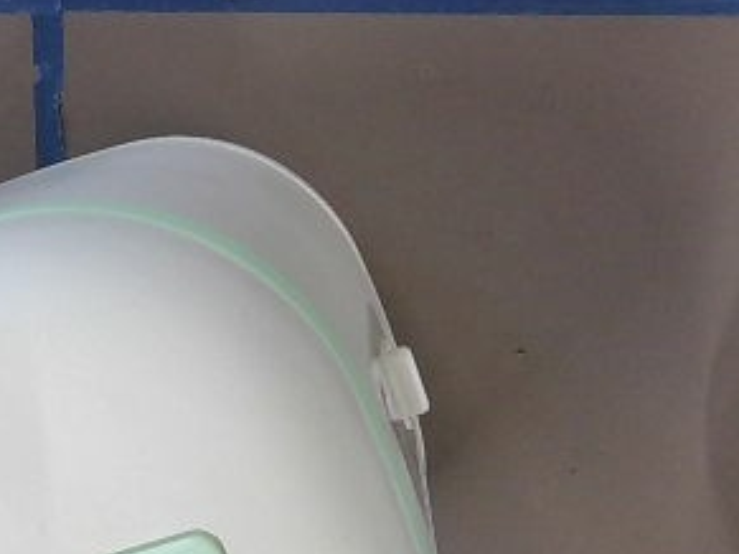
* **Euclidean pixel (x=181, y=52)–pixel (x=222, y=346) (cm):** 17.8
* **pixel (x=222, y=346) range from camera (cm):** 20.3
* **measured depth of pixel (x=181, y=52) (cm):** 35.8
